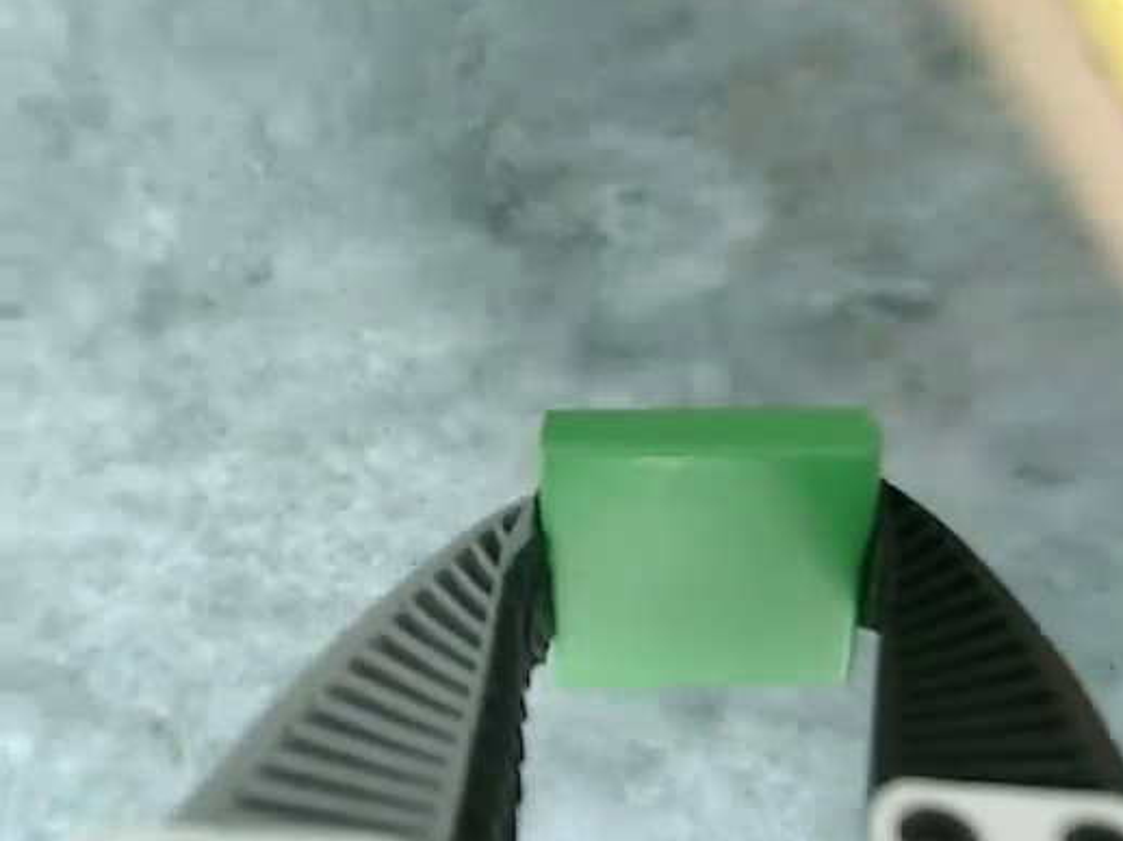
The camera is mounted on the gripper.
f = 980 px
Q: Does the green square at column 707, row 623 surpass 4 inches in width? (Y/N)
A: N
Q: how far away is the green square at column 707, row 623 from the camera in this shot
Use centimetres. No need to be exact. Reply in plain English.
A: From the lens, the green square at column 707, row 623 is about 12 centimetres away.
